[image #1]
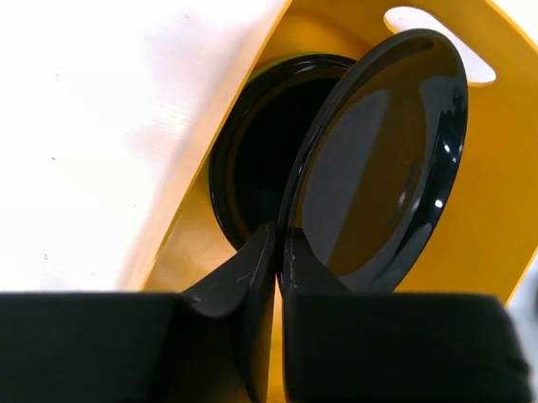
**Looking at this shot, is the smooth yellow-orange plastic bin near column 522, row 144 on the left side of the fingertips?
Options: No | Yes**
No

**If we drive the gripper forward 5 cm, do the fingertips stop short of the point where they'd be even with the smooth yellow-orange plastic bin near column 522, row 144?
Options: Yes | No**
Yes

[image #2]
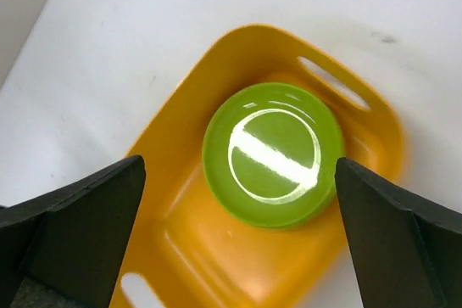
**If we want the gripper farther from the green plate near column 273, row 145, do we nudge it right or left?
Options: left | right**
left

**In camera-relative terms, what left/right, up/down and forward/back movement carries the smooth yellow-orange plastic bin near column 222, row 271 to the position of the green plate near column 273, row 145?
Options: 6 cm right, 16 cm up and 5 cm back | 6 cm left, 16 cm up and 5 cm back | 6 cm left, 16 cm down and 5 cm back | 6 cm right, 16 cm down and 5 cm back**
6 cm right, 16 cm up and 5 cm back

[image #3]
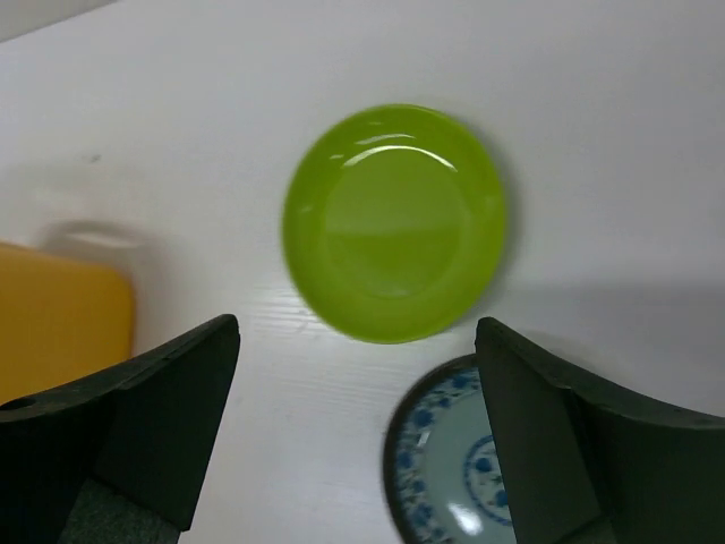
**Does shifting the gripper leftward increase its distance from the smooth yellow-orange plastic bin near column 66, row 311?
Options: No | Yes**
No

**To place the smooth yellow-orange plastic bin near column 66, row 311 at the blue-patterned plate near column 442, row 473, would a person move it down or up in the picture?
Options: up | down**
down

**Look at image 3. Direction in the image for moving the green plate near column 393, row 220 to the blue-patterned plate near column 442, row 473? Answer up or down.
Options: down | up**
down

